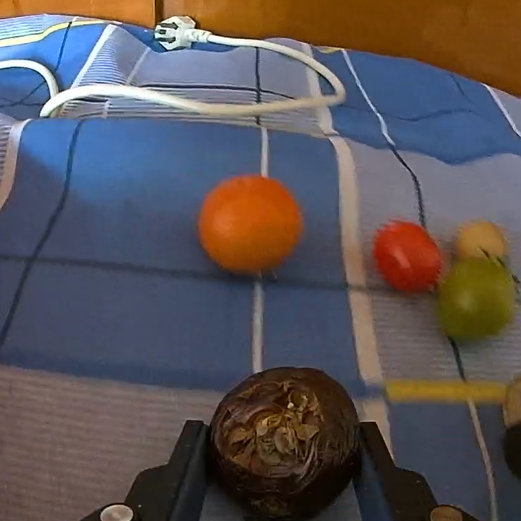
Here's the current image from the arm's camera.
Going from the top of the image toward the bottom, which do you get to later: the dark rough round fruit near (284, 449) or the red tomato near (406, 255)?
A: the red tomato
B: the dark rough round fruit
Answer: B
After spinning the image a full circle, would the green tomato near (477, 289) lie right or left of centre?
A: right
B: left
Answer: A
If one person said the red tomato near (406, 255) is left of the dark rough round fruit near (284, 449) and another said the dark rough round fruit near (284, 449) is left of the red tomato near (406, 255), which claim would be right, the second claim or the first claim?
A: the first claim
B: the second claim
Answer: B
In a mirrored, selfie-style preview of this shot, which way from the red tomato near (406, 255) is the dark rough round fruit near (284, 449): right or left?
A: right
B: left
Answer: A
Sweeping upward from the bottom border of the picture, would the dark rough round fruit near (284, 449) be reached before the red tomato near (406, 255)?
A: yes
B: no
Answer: A
